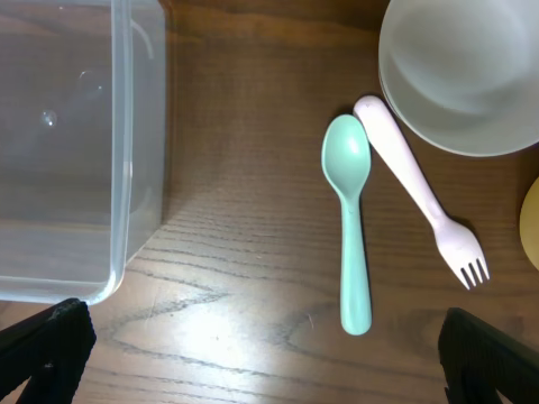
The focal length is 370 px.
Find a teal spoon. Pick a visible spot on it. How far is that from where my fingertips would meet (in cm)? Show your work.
Where the fingertips would meet: pixel (259, 334), depth ≈ 9.5 cm
Teal spoon: pixel (345, 149), depth ≈ 25.0 cm
Forward = object depth − fingertip depth = 25.0 − 9.5 = 15.5 cm
Right of the fingertips ≈ 5.8 cm
Down from the fingertips ≈ -7.0 cm
Total distance = √(forward² + right² + down²) = √(15.5² + 5.8² + (-7.0)²) = 18.0 cm
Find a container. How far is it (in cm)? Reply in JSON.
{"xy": [35, 74], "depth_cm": 26.0}
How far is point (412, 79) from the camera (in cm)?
24.5
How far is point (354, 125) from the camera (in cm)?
24.7
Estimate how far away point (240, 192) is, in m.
0.265
